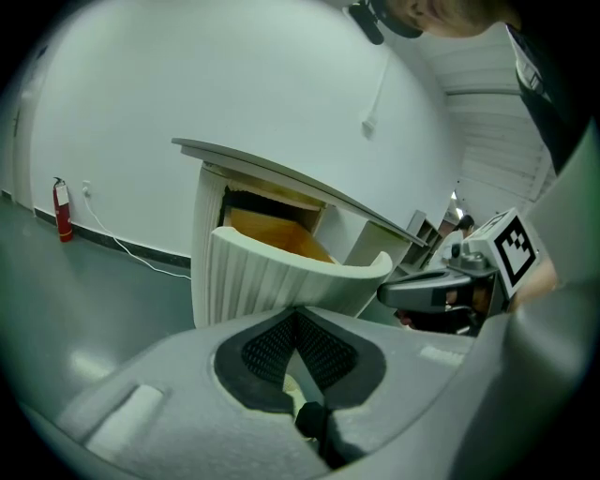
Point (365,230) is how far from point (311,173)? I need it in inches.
17.9 inches

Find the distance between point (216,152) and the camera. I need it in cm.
15.3 centimetres

